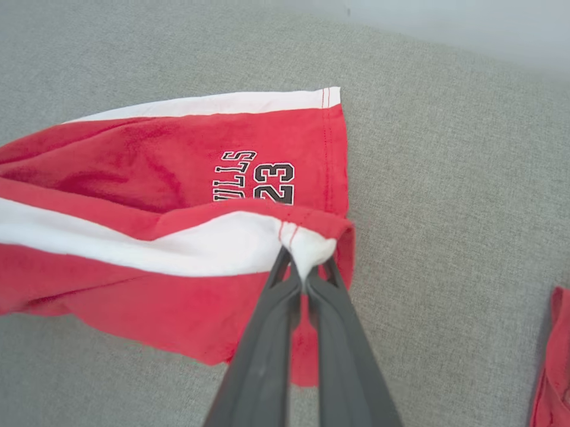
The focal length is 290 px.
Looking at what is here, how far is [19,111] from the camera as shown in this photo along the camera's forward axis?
312 millimetres

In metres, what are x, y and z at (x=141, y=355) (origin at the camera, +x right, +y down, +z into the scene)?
(-0.106, 0.105, 0.214)

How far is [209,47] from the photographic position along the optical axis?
1.028 ft

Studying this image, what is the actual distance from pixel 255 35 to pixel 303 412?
346 millimetres

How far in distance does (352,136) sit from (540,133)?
16.0 centimetres

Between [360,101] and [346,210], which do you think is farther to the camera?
[360,101]

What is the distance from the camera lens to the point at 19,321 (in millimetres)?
243

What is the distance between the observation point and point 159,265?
0.569ft

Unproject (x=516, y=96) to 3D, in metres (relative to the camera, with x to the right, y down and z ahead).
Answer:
(0.208, -0.106, 0.244)

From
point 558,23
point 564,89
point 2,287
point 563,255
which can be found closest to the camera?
point 563,255

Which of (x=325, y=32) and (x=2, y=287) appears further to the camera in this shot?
(x=325, y=32)

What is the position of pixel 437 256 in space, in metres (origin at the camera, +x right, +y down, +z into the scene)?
(0.110, 0.030, 0.198)

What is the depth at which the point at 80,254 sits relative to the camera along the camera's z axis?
193 mm

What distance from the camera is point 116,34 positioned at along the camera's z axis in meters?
0.341

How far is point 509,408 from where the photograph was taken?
159mm

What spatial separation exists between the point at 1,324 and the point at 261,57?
330 millimetres

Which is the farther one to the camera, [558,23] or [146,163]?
[558,23]

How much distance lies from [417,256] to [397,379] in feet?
0.278

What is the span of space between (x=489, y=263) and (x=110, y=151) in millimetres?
305

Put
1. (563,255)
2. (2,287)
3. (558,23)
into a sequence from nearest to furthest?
1. (563,255)
2. (2,287)
3. (558,23)

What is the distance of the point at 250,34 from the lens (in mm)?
317

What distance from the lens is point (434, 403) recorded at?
0.552 feet

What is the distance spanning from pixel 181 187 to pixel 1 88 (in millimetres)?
265
